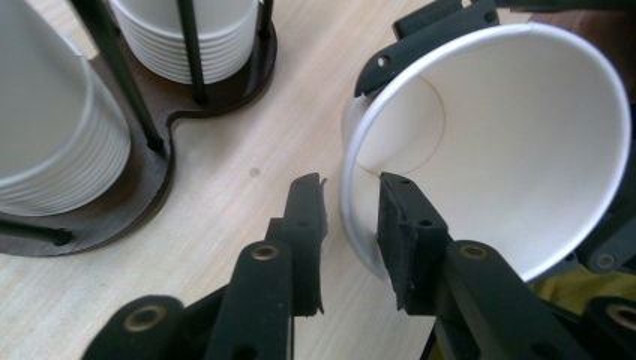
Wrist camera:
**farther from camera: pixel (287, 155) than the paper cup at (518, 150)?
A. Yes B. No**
A

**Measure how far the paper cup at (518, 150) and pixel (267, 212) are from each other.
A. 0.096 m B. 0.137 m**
B

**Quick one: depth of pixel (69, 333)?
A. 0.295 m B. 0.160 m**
B

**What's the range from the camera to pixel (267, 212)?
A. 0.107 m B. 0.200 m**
B

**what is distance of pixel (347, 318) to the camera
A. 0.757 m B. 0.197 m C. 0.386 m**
B

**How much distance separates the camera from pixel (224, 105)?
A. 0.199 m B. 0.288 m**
A

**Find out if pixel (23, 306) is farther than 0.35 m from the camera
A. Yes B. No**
B

